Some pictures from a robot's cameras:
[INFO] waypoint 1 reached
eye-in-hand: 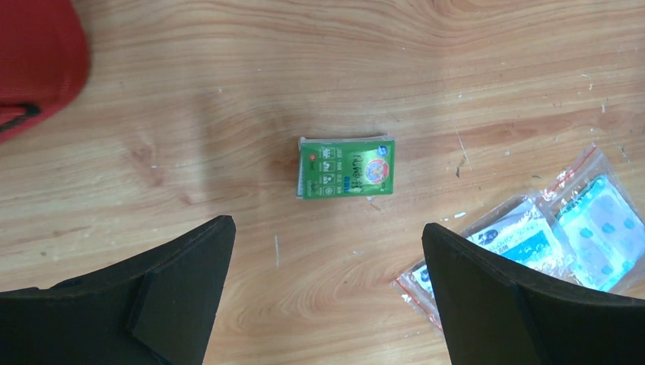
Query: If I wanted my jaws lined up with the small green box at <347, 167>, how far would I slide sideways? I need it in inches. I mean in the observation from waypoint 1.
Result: right 0.4in
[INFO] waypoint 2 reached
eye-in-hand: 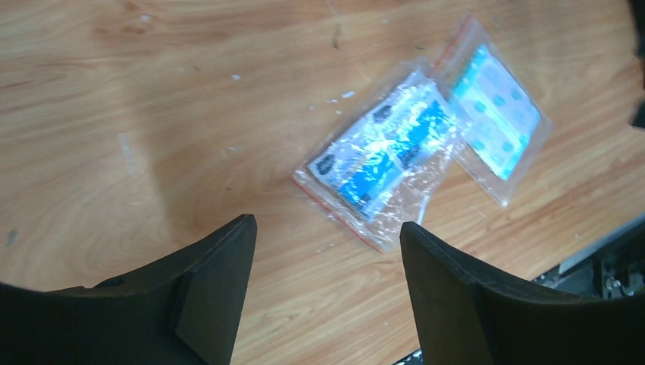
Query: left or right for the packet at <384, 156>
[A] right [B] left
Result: A
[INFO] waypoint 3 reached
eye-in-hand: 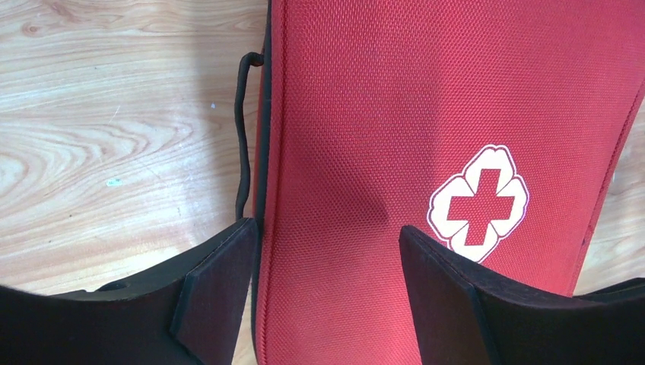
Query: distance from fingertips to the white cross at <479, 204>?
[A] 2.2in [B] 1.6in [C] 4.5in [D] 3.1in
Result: D
